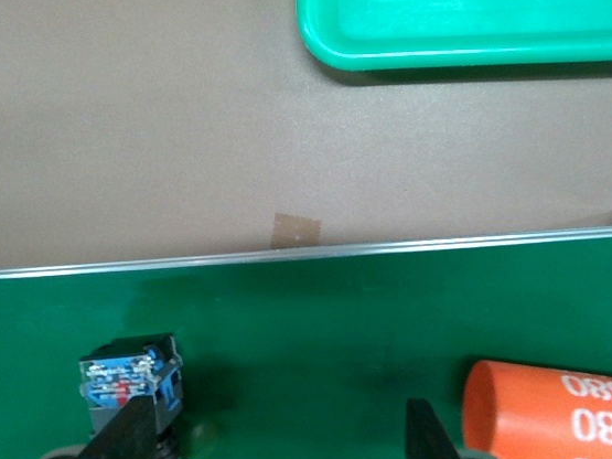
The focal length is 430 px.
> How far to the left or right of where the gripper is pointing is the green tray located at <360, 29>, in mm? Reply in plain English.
The lateral offset of the green tray located at <360, 29> from the gripper fingertips is 39 mm right.
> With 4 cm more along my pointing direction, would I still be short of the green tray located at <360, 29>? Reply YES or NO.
YES
